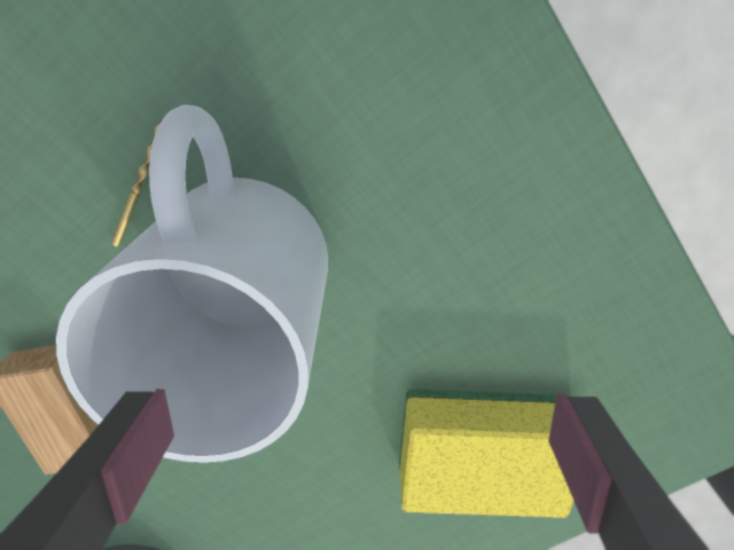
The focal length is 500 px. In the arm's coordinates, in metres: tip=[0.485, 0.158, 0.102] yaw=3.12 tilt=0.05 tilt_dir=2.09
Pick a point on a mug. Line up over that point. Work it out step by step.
Mug: pixel (200, 316)
Where the gripper would land: (364, 222)
Offset right in the picture ≈ -0.081 m
Offset up in the picture ≈ -0.045 m
Picture right, in the arm's axes = (cos(yaw), sin(yaw)) = (cos(3.12), sin(3.12)) = (-1.000, 0.022)
Picture up, in the arm's axes = (-sin(yaw), cos(yaw)) = (-0.022, -1.000)
Move = offset right × picture right + offset up × picture up = -0.081 × (-1.000, 0.022) + (-0.045) × (-0.022, -1.000) = (0.082, 0.043) m
Goal = tip + move = (0.485, 0.158) + (0.082, 0.043) = (0.567, 0.201) m
Distance to move = √(0.082² + 0.043²) = 0.093 m
Lined up before the move (within 0.02 m)? 0.093 ≥ 0.02, so no
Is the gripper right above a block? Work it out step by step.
Block: pixel (43, 407)
Where the gripper would land: (364, 222)
Offset right in the picture ≈ -0.162 m
Offset up in the picture ≈ -0.087 m
Picture right, in the arm's axes = (cos(yaw), sin(yaw)) = (cos(3.12), sin(3.12)) = (-1.000, 0.022)
Picture up, in the arm's axes = (-sin(yaw), cos(yaw)) = (-0.022, -1.000)
Move = offset right × picture right + offset up × picture up = -0.162 × (-1.000, 0.022) + (-0.087) × (-0.022, -1.000) = (0.164, 0.083) m
Goal = tip + move = (0.485, 0.158) + (0.164, 0.083) = (0.649, 0.241) m
Distance to move = √(0.164² + 0.083²) = 0.184 m
Lined up (within 0.02 m)? 0.184 ≥ 0.02, so no
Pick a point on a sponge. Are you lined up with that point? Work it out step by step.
Sponge: pixel (481, 455)
Where the gripper would land: (364, 222)
Offset right in the picture ≈ 0.057 m
Offset up in the picture ≈ -0.113 m
Picture right, in the arm's axes = (cos(yaw), sin(yaw)) = (cos(3.12), sin(3.12)) = (-1.000, 0.022)
Picture up, in the arm's axes = (-sin(yaw), cos(yaw)) = (-0.022, -1.000)
Move = offset right × picture right + offset up × picture up = 0.057 × (-1.000, 0.022) + (-0.113) × (-0.022, -1.000) = (-0.055, 0.114) m
Goal = tip + move = (0.485, 0.158) + (-0.055, 0.114) = (0.430, 0.272) m
Distance to move = √((-0.055)² + 0.114²) = 0.127 m
Lined up (within 0.02 m)? 0.127 ≥ 0.02, so no
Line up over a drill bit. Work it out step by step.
Drill bit: pixel (133, 197)
Where the gripper would land: (364, 222)
Offset right in the picture ≈ -0.102 m
Offset up in the picture ≈ 0.015 m
Picture right, in the arm's axes = (cos(yaw), sin(yaw)) = (cos(3.12), sin(3.12)) = (-1.000, 0.022)
Picture up, in the arm's axes = (-sin(yaw), cos(yaw)) = (-0.022, -1.000)
Move = offset right × picture right + offset up × picture up = -0.102 × (-1.000, 0.022) + 0.015 × (-0.022, -1.000) = (0.102, -0.017) m
Goal = tip + move = (0.485, 0.158) + (0.102, -0.017) = (0.587, 0.141) m
Distance to move = √(0.102² + (-0.017)²) = 0.103 m
Lined up before the move (within 0.02 m)? 0.103 ≥ 0.02, so no
